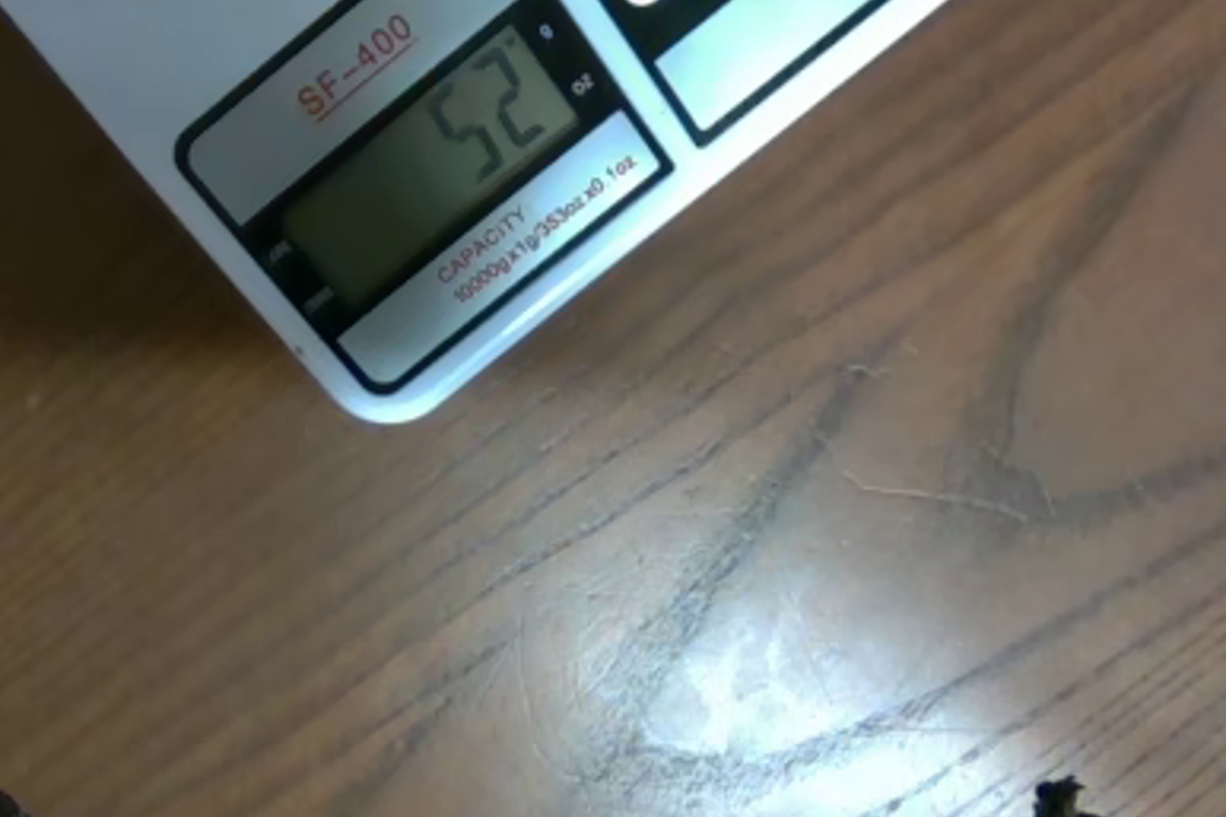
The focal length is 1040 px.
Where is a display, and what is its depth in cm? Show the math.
Position in the image: (484, 122)
Edge pixels: (314, 264), (544, 73)
Size in the image = √((544 - 314)² + (264 - 73)²) = 299 px
Actual size ≈ 5.2 cm
Distance from the camera = focal length × actual size / size in the image = 1040 × 5.2 / 299 = 18.1 cm
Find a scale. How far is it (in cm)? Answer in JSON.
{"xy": [420, 109], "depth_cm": 17.6}
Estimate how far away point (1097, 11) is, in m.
0.20
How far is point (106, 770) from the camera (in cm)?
21.4
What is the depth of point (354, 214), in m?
0.18
